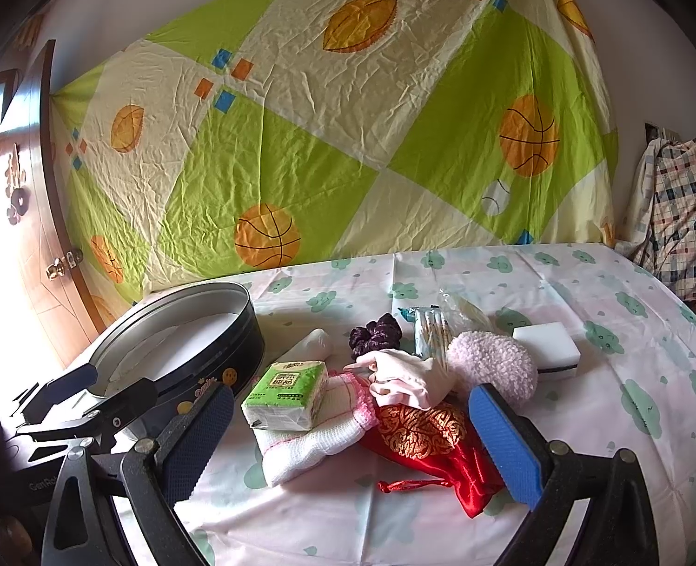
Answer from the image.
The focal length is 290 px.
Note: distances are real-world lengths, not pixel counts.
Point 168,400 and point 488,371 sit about 11 inches from each other.
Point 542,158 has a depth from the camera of 16 inches.
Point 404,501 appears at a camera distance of 6 inches.
